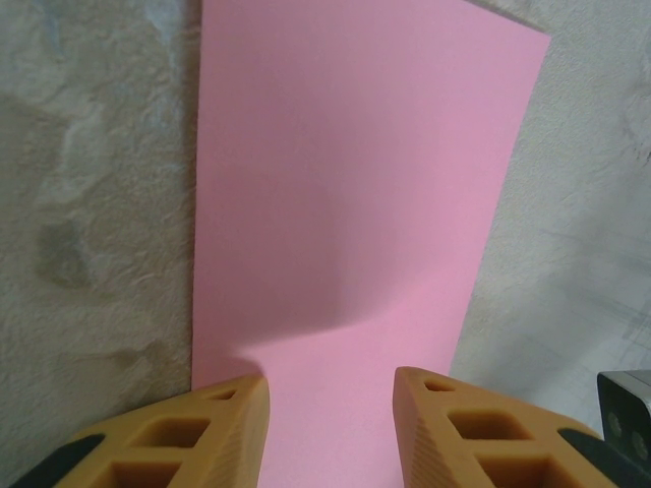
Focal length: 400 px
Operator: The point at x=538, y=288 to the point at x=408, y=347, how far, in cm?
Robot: 8.5 cm.
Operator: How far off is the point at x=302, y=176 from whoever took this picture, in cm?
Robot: 7.8 cm.
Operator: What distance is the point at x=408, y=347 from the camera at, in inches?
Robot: 5.0 in.
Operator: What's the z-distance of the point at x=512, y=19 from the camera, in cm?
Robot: 9.8 cm.
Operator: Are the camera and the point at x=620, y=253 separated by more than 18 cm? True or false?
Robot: True.
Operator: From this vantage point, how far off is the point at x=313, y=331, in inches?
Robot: 3.8 in.
